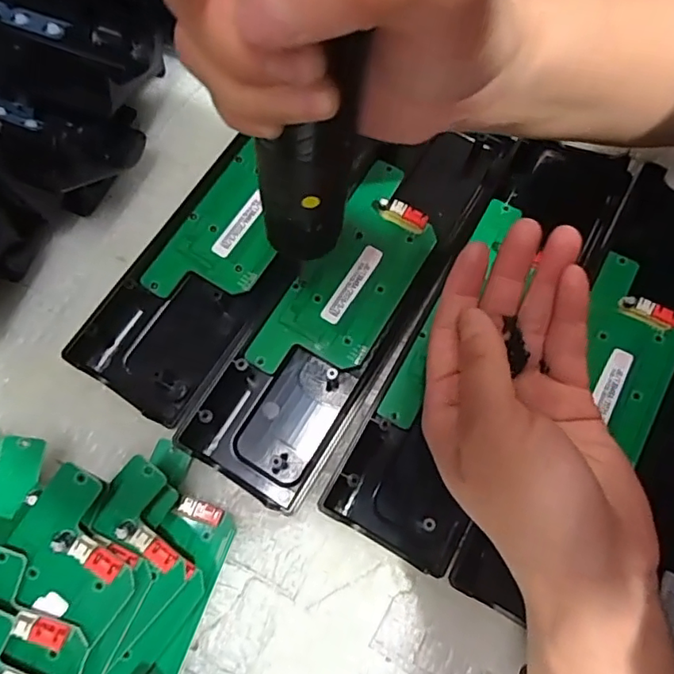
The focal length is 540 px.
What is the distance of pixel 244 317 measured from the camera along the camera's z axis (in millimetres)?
292

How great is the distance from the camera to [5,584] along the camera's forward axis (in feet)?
0.83

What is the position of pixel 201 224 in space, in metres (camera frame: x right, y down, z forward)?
(-0.077, -0.063, 0.306)

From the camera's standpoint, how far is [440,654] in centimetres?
25.5

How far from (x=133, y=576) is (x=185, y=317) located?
132mm

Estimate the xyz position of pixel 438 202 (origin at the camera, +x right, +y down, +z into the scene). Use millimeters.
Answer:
(58, -77, 311)

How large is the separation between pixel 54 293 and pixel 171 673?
0.21 meters

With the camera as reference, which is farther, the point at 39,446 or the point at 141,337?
the point at 141,337

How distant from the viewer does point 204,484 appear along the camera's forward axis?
0.28 m

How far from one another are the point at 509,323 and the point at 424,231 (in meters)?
0.09

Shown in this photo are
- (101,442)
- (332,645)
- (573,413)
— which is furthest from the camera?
(101,442)

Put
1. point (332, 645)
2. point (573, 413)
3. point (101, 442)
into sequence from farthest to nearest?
point (101, 442) → point (332, 645) → point (573, 413)

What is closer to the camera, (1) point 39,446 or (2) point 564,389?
(2) point 564,389

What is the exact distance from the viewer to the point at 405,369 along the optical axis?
28.4cm

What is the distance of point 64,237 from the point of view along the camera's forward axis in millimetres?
316

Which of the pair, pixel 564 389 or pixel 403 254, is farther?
pixel 403 254

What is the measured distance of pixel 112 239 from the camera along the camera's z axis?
12.46 inches

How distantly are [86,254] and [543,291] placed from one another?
0.25 m

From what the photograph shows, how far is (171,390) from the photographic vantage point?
0.29 m

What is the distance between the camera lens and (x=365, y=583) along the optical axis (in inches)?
10.42

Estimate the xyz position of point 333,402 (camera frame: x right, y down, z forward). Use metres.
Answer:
(-0.002, 0.035, 0.287)

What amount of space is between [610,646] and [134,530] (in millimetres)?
188

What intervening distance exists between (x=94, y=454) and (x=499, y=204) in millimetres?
258
